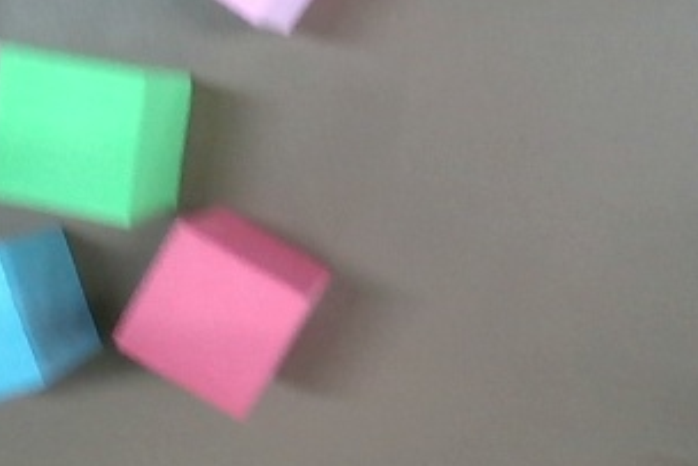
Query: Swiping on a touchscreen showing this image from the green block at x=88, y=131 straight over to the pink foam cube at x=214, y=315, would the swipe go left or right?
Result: right
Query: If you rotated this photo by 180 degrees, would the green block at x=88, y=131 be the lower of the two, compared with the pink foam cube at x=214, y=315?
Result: yes
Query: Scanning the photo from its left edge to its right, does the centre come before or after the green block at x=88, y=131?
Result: after
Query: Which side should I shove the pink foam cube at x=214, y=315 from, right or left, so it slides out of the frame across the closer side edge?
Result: right
